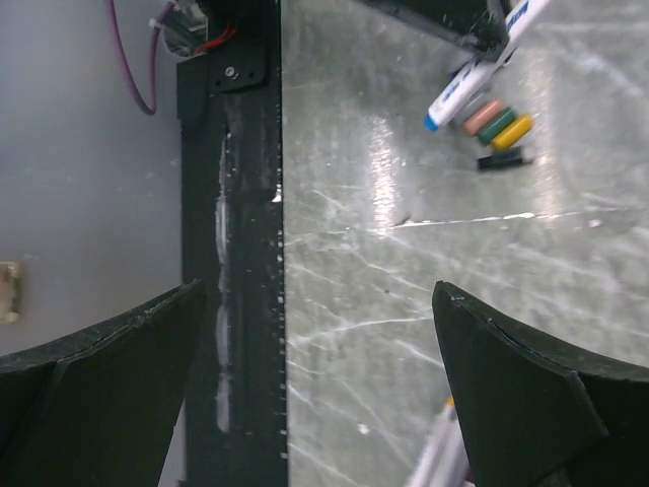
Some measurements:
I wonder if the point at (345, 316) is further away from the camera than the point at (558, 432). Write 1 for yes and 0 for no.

1

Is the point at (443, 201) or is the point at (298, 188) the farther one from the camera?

The point at (298, 188).

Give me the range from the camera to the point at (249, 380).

About 380mm.

